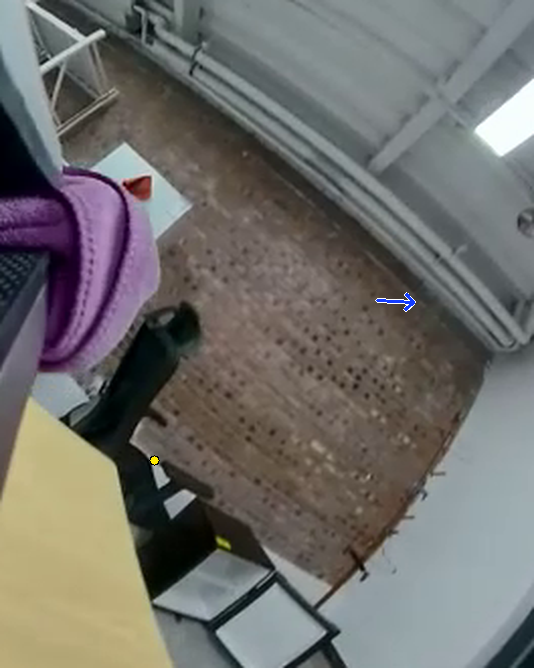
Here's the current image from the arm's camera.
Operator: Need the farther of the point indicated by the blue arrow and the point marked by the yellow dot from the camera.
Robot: the point indicated by the blue arrow
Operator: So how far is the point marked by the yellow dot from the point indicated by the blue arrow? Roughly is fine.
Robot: approx. 207cm
